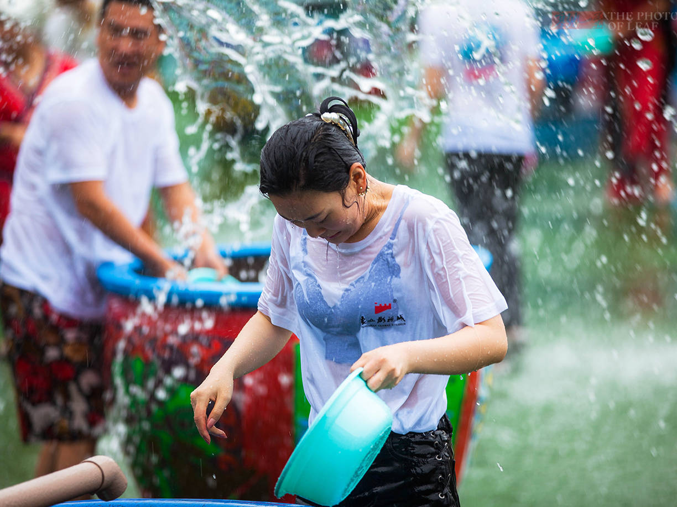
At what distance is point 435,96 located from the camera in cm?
843

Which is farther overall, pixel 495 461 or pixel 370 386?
pixel 495 461

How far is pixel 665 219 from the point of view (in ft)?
44.8

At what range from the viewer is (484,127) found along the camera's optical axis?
7.36 m

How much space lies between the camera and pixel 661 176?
15.4m

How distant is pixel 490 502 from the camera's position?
5394mm

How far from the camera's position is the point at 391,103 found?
706 centimetres

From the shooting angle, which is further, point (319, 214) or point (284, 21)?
point (284, 21)

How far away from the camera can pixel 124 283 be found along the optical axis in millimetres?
4491

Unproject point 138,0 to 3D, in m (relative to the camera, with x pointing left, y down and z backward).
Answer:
(0.63, -0.80, -5.07)

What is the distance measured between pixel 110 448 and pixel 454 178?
2.54 meters

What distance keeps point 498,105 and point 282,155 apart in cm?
471

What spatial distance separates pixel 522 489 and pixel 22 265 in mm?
1873

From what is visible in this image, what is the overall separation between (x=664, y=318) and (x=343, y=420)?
675cm

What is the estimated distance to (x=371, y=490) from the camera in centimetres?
317

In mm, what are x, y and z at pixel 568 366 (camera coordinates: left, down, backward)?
(-1119, 551, -7825)

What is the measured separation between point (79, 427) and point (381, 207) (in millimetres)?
2462

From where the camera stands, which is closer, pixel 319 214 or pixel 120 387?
pixel 319 214

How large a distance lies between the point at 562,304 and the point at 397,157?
704cm

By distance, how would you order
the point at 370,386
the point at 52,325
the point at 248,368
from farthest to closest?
the point at 52,325 > the point at 248,368 > the point at 370,386

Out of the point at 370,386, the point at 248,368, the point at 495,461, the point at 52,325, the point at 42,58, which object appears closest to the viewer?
the point at 370,386

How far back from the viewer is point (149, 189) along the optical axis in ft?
18.4

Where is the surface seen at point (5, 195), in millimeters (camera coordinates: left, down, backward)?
(1644, -288, -7966)
